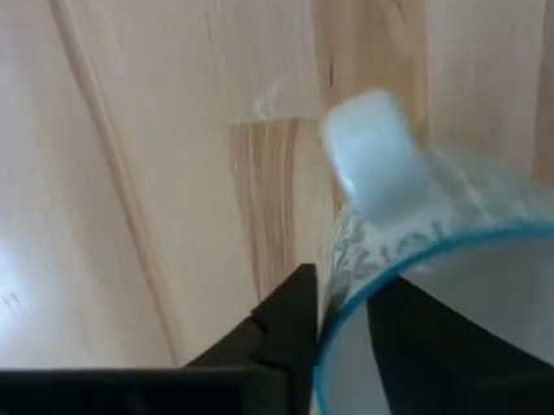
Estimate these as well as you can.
Query: From the camera's point of view, is the point at (127, 350) or the point at (147, 202) farther away?
Result: The point at (127, 350)
Query: How far back is the point at (107, 178) relative to the point at (396, 27), as seen by the camera in millimetres?
Result: 38 mm
Query: The point at (396, 27) is how far from the point at (147, 202) in millimetres?
Result: 131 mm
Query: Of the point at (212, 350) and the point at (182, 291), is the latter farther from the camera?
Result: Yes
Query: Looking at this photo, what's the depth of the point at (148, 145) in millimetres?
Result: 188 mm
